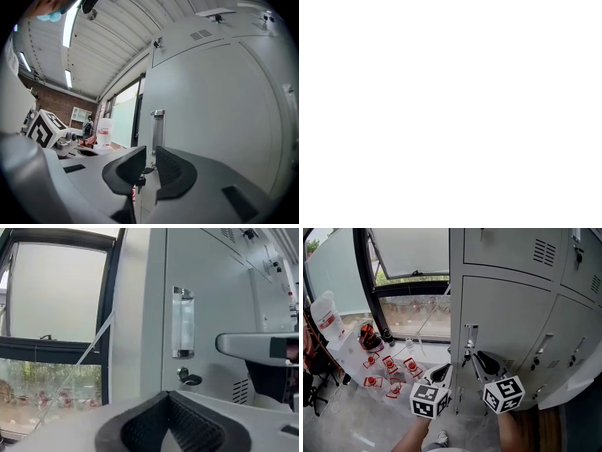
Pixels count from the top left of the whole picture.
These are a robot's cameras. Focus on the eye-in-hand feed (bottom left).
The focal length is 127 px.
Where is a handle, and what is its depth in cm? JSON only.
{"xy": [183, 321], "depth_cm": 19.1}
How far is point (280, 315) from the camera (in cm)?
46.5
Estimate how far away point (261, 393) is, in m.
0.142
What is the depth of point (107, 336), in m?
0.749
